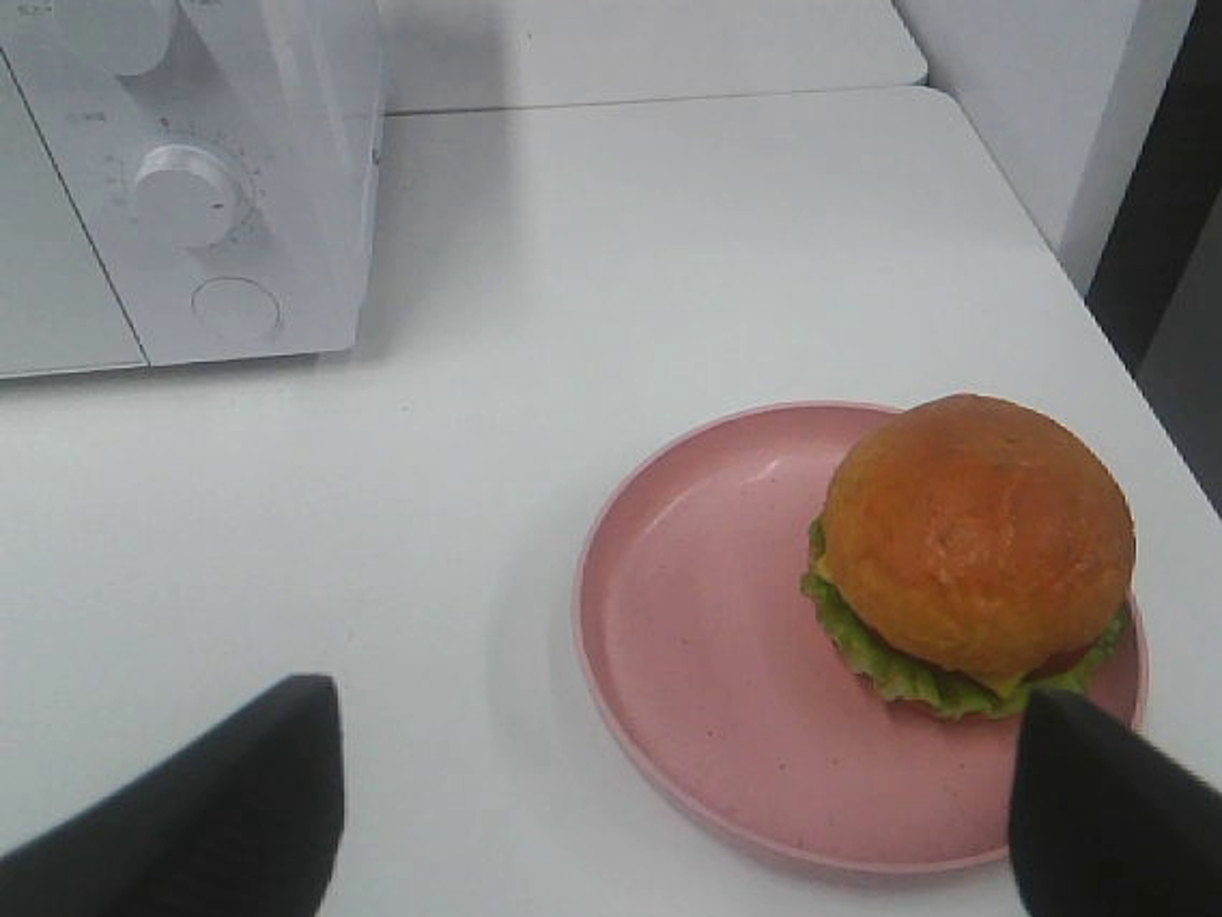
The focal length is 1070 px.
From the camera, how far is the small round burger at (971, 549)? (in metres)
0.314 metres
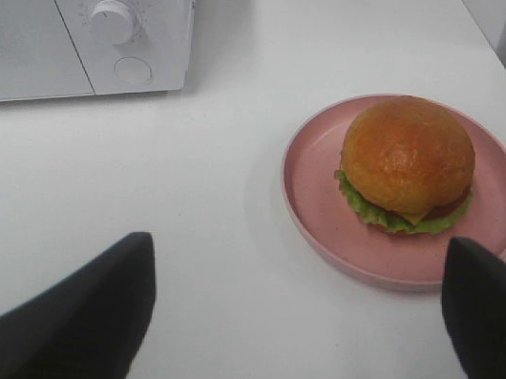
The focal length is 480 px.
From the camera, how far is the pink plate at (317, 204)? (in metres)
0.405 metres
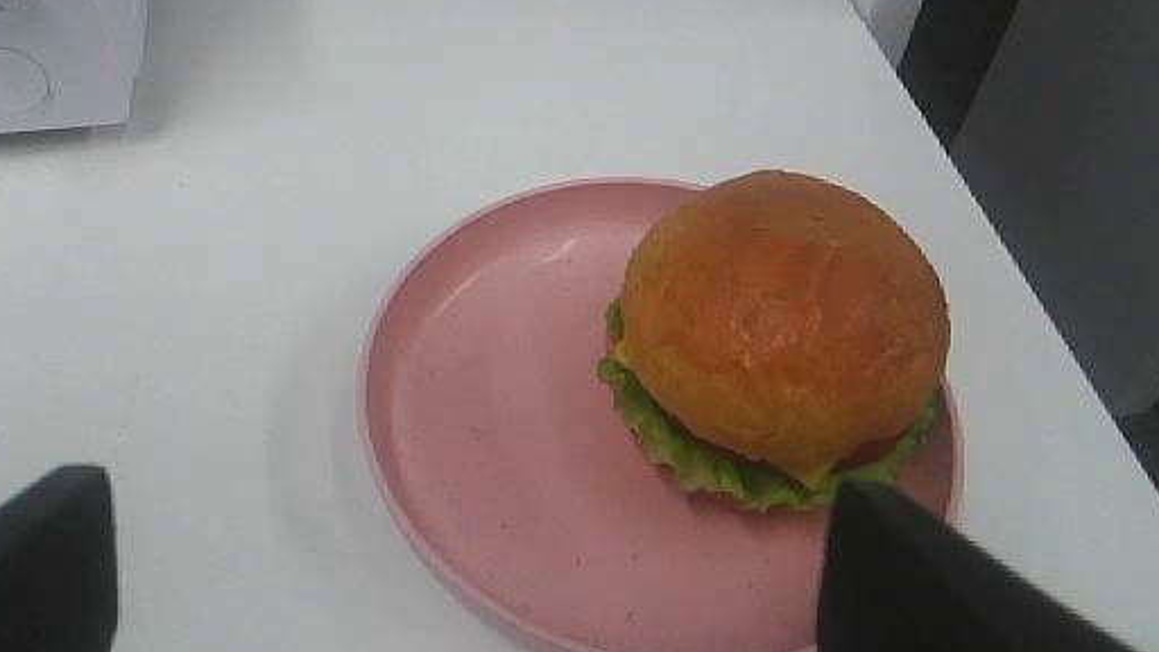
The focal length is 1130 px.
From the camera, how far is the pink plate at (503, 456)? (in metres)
0.385 metres
